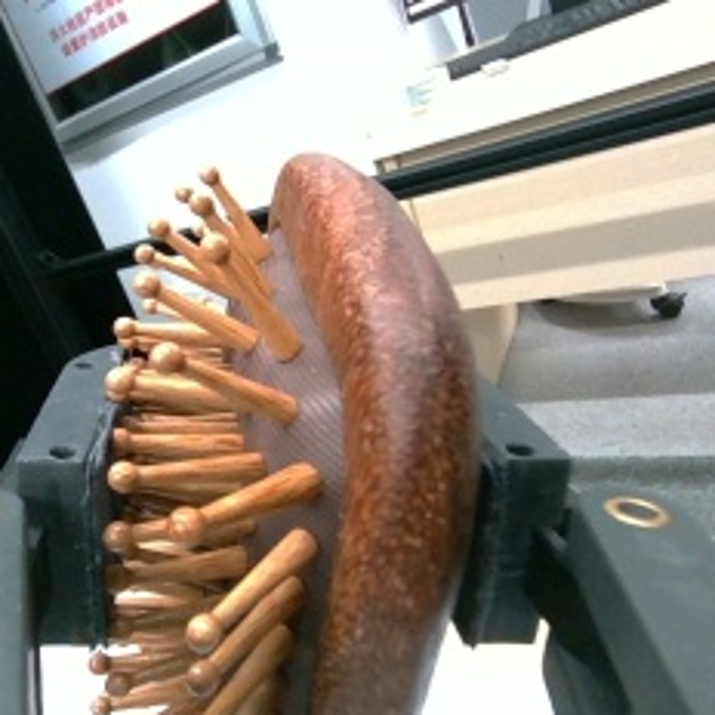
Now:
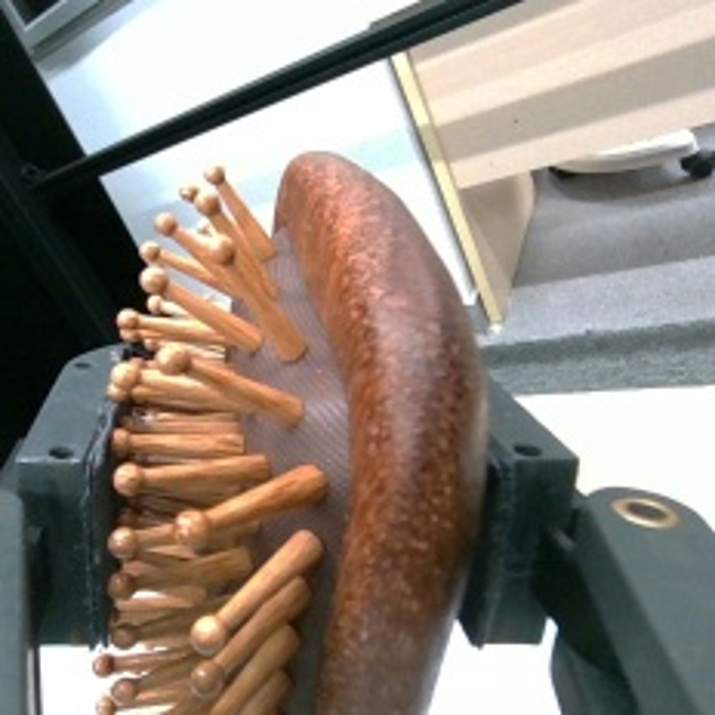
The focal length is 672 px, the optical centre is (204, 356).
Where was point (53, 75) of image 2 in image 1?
[80, 168]
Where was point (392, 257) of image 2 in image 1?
on the gripper
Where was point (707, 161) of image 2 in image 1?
[674, 303]
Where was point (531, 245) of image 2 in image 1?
[511, 363]
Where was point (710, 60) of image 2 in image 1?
[674, 227]
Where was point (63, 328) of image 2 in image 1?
hidden
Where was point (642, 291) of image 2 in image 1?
[612, 421]
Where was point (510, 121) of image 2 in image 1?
[496, 258]
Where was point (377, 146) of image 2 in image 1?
hidden
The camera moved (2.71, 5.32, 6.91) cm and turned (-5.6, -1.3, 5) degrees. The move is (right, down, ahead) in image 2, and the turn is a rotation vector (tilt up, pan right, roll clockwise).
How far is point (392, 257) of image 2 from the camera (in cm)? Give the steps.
Match in image 1: it moves with the camera, so can't triangulate
Depth ≈ 8.0 cm
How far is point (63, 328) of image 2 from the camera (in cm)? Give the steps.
Match in image 1: hidden, so can't triangulate
Depth ≈ 157.0 cm
